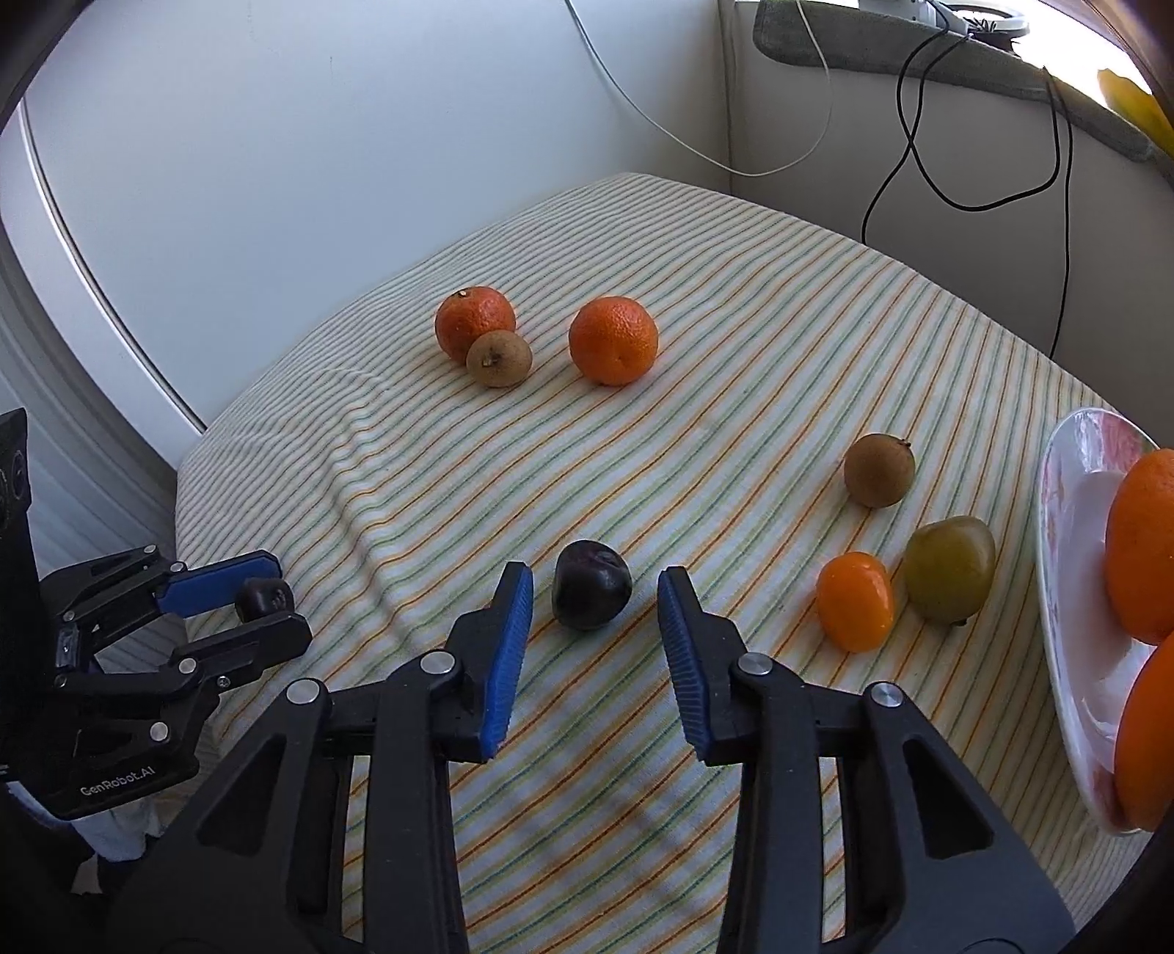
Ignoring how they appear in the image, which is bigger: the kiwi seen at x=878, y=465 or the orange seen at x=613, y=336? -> the orange
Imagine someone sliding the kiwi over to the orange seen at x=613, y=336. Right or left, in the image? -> left
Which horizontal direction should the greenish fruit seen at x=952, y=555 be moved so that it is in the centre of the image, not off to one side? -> left
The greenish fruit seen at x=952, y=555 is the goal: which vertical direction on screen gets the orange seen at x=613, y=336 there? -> down
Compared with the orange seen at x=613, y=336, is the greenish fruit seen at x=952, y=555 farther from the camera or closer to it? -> closer
